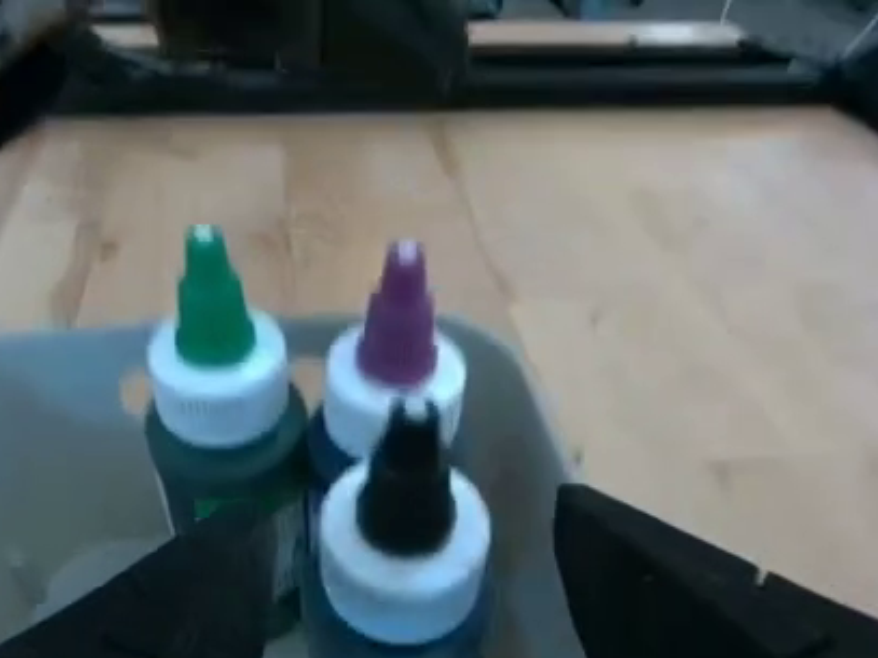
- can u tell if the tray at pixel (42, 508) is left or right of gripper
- Left
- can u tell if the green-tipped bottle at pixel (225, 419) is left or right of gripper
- Left
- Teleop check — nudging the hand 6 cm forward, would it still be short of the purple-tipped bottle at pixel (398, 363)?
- Nope
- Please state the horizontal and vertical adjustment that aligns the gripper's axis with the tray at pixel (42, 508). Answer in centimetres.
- Left 9.6 cm / down 4.2 cm
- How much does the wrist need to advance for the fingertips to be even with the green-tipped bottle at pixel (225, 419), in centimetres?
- 2.7 cm
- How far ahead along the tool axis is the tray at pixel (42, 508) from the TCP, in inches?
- 2.9 in
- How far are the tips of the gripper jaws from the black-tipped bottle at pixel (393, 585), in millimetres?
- 13 mm
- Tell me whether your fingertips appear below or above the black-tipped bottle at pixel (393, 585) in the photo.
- Above
